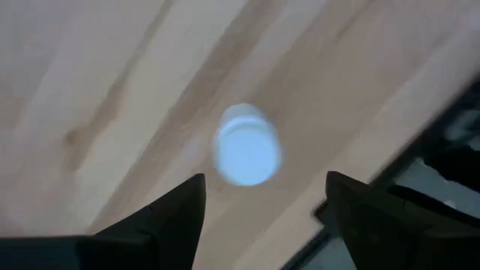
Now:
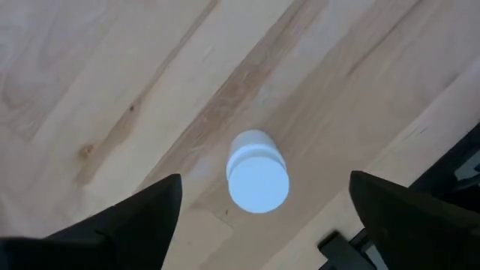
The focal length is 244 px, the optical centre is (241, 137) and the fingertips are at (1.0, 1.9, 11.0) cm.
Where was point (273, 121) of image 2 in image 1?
[261, 92]
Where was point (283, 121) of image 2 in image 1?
[271, 93]
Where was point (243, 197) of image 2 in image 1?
[234, 170]
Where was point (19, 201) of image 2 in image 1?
[12, 190]
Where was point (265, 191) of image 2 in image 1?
[255, 163]
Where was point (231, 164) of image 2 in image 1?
[220, 139]
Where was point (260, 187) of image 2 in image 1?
[250, 159]
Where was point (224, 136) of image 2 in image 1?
[212, 111]
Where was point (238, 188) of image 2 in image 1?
[230, 161]
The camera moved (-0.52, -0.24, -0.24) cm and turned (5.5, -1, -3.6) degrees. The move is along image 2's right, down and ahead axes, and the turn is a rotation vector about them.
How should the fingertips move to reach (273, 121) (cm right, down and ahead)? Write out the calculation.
Match in image 1: (261, 92)
Lens distortion: small
With the camera's turn undone = (261, 92) rotated by (-5.5, 1, 3.6) degrees = (267, 117)
Disparity in x = 267 - 273 = -6 px, too small to triangulate
Depth by eye ~ 21.1 cm
Right of the camera = (x - centre x) * depth / focal length = (273 - 241) * 21.1 / 244 = 2.8 cm
Down from the camera = (y - centre y) * depth / focal length = (121 - 137) * 21.1 / 244 = -1.4 cm
From the fingertips = (right, down, depth) - fingertips = (2.8, -1.4, 21.1) - (1.0, 1.9, 11.0) = (1.8, -3.3, 10.1) cm
Between the fingers? no
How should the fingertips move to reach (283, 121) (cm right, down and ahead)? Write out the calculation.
Match in image 1: (271, 93)
Lens distortion: small
With the camera's turn undone = (271, 93) rotated by (-5.5, 1, 3.6) degrees = (277, 119)
Disparity in x = 277 - 283 = -6 px, too small to triangulate
Depth by eye ~ 21.1 cm
Right of the camera = (x - centre x) * depth / focal length = (283 - 241) * 21.1 / 244 = 3.6 cm
Down from the camera = (y - centre y) * depth / focal length = (121 - 137) * 21.1 / 244 = -1.4 cm
From the fingertips = (right, down, depth) - fingertips = (3.6, -1.4, 21.1) - (1.0, 1.9, 11.0) = (2.6, -3.3, 10.1) cm
Between the fingers? no
